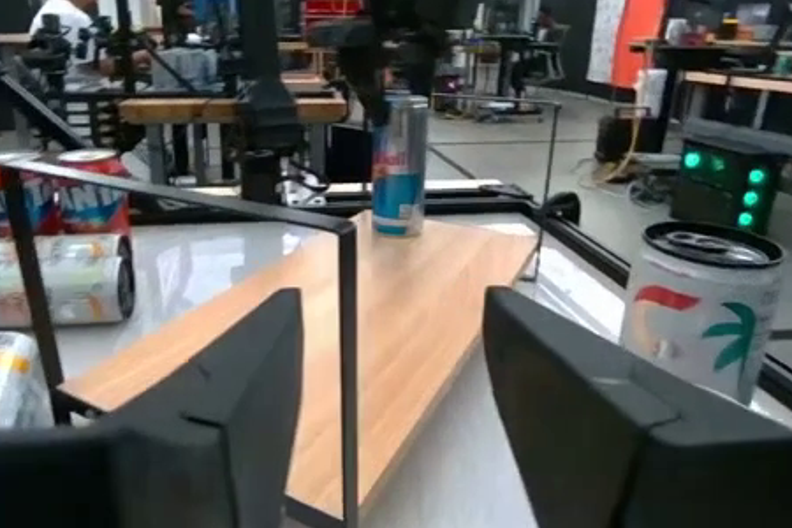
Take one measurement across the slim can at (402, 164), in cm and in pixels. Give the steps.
True size ≈ 5.0 cm
Edges: (374, 163), (425, 166)
Size in pixels = √((425 − 374)² + (166 − 163)²) = 51 px
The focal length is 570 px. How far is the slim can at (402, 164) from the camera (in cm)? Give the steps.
Distance from the camera = focal length × true size / size in pixels = 570 × 5.0 / 51 = 55.9 cm
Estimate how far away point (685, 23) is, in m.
3.780
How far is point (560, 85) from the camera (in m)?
4.608
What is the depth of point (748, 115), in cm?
336.2
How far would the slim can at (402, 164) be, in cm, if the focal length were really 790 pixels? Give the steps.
Distance from the camera = focal length × true size / size in pixels = 790 × 5.0 / 51 = 77.5 cm
